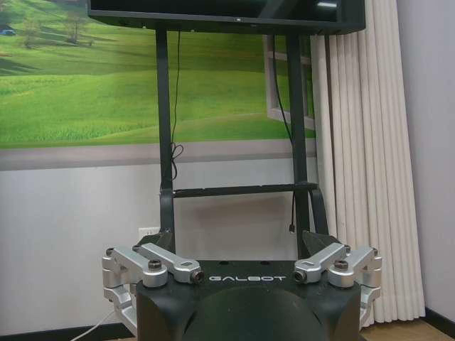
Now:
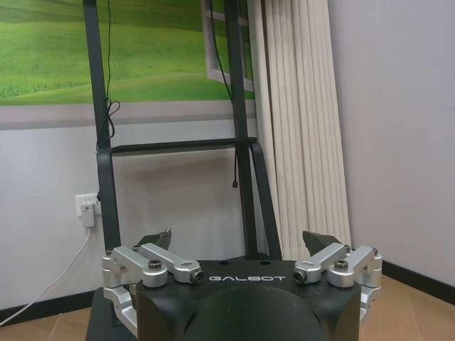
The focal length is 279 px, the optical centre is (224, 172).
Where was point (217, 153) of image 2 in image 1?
[275, 194]
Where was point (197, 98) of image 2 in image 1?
[256, 137]
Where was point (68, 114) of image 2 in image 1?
[137, 152]
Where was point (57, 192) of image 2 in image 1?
[124, 224]
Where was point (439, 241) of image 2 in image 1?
out of view
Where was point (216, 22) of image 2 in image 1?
[278, 62]
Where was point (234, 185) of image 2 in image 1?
[291, 229]
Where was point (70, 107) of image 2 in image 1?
[139, 147]
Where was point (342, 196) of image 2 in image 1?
[413, 246]
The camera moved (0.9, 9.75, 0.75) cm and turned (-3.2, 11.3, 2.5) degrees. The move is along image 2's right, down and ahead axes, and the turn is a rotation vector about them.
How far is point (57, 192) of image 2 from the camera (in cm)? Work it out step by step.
In image 1: (124, 224)
Lens distortion: small
Without the rotation = (124, 224) rotated by (3.2, -11.3, -2.5) degrees = (60, 218)
Parallax in y = 218 - 192 = 26 px
Pixels from centre = 218 - 172 = 46 px
Depth = (focal length * move down - pixels from centre * move ahead) / parallax = (279 * 9.75 - 46 * 0.75) / 26 = (2720.25 - 34.5) / 26 = 2685.75 / 26 = 103.3 cm
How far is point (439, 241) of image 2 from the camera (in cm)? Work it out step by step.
In image 1: out of view, so can't triangulate
Estimated depth ≈ 91.3 cm
